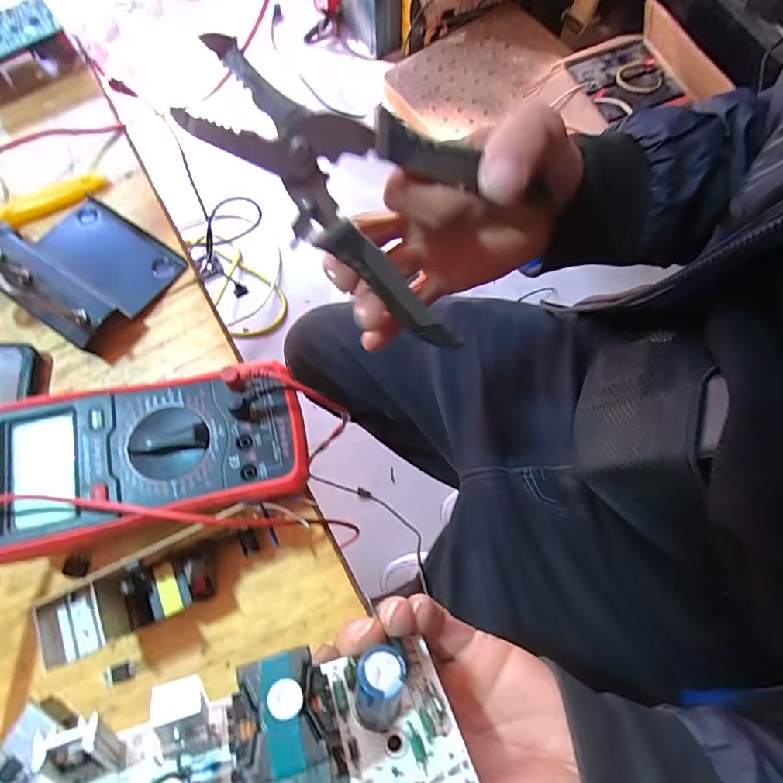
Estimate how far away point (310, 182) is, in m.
0.202
